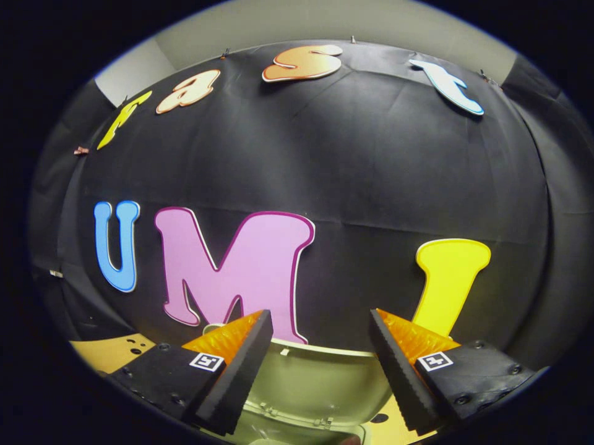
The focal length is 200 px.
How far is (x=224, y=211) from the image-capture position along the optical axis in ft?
1.113

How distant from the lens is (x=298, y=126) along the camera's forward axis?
32.3cm

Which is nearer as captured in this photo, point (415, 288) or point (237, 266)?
point (415, 288)

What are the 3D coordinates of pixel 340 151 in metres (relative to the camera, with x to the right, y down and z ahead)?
(0.068, -0.134, 0.302)

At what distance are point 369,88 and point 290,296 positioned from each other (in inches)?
19.04

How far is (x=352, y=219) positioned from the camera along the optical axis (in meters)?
0.292

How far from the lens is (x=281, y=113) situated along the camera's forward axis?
334 mm

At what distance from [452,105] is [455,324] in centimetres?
52.9

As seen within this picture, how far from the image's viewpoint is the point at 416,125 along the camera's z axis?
0.272m

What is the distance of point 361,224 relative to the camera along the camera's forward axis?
288 mm

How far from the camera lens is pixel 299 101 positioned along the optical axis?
328 millimetres

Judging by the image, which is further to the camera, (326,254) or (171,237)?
(171,237)

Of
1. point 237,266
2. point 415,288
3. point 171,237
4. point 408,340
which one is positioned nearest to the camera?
point 408,340

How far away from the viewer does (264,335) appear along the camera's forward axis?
0.379 feet

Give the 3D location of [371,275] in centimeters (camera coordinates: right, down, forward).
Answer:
(11.4, 9.5, 28.1)

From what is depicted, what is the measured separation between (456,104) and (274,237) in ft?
1.674

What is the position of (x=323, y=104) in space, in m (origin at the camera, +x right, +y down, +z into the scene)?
(0.042, -0.261, 0.315)

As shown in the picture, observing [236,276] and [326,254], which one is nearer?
[326,254]

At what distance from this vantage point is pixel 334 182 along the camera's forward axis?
301 mm

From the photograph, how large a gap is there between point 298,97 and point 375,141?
7.60 inches

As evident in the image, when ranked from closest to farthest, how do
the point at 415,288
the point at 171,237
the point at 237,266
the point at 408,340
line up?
1. the point at 408,340
2. the point at 415,288
3. the point at 237,266
4. the point at 171,237

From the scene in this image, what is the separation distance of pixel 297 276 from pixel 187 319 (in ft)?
1.025

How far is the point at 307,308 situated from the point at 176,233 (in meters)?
0.308
